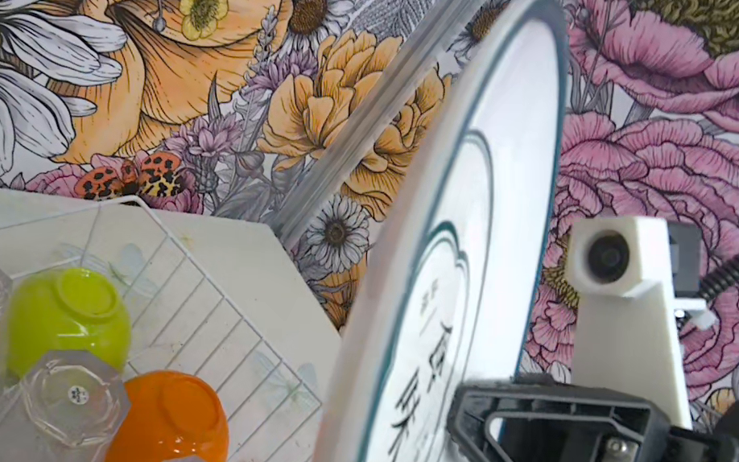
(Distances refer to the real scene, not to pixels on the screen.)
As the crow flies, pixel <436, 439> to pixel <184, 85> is 567 millimetres.
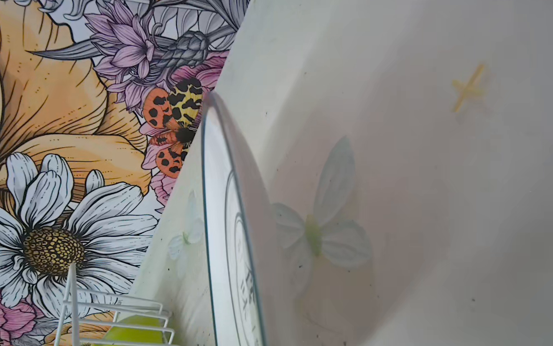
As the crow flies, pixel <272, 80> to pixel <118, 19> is 202 millimetres.
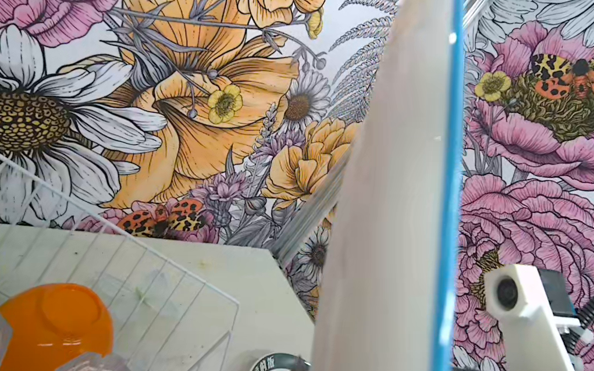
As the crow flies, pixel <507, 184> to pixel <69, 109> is 674 millimetres.
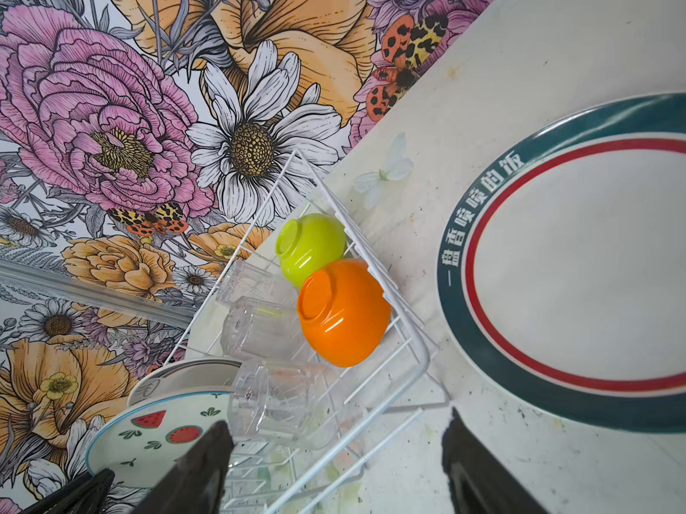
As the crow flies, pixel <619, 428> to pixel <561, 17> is 346 millimetres.
